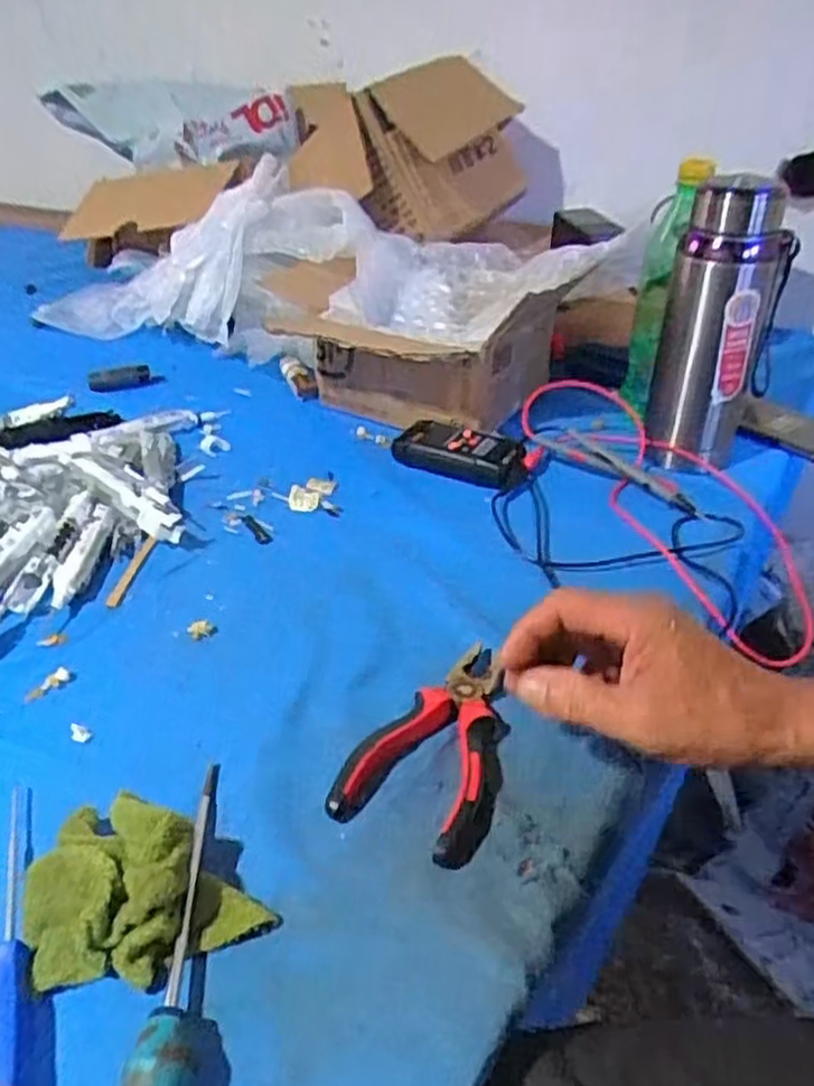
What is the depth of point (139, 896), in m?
0.37
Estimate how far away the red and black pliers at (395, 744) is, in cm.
46.7
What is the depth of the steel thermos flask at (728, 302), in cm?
69.9
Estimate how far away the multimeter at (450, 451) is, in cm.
75.4
